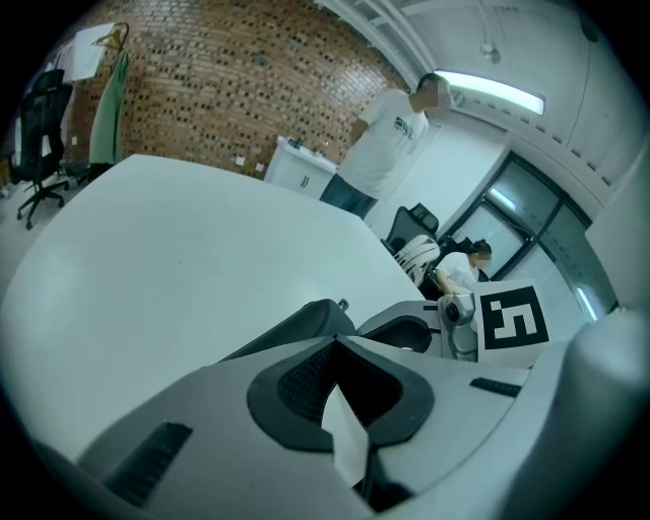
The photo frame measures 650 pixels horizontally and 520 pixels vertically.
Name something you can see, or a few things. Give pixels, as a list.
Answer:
- case (289, 331)

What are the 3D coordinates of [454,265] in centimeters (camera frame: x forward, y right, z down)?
(118.6, 113.2, 4.3)

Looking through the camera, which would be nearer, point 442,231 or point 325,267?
point 325,267

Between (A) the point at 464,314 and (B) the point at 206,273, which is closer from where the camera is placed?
(A) the point at 464,314

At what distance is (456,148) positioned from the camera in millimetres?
1452

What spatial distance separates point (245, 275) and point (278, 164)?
4.987 ft

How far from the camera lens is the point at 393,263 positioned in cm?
47.0

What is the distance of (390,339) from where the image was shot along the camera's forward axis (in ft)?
0.55

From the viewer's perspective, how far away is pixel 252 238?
0.23 m

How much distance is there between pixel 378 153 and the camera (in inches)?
32.92

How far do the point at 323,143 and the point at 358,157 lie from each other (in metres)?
1.15

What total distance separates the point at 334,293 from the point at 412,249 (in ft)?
3.46

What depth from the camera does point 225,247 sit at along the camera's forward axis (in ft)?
0.63

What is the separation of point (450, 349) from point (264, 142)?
2089 millimetres

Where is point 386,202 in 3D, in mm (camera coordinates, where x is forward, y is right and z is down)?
(2315, 900, -942)

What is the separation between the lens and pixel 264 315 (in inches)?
6.26

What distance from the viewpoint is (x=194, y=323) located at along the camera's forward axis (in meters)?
0.11

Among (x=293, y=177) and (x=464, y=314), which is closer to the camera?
(x=464, y=314)
